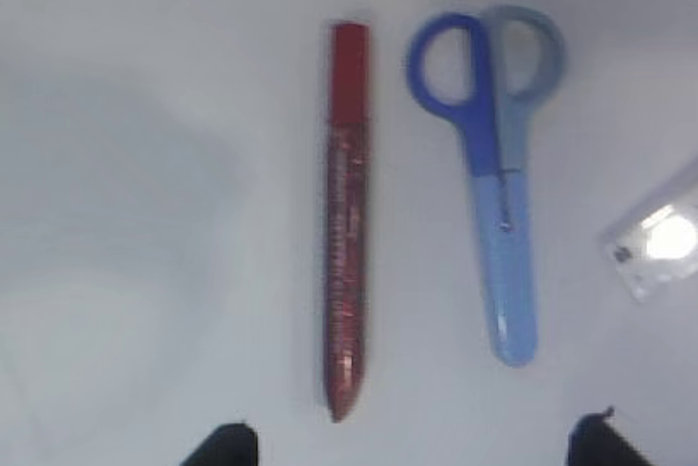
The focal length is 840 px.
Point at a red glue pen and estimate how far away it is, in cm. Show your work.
Position in the image: (347, 219)
Opposite edges: (343, 419), (350, 23)
Span in pixels = √((350 - 343)² + (419 - 23)²) = 396 px
True span ≈ 12.9 cm
Depth = focal length × true span / span in pixels = 840 × 12.9 / 396 = 27.4 cm
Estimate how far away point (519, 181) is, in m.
0.285
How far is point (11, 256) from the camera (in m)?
0.270
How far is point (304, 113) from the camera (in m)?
0.279
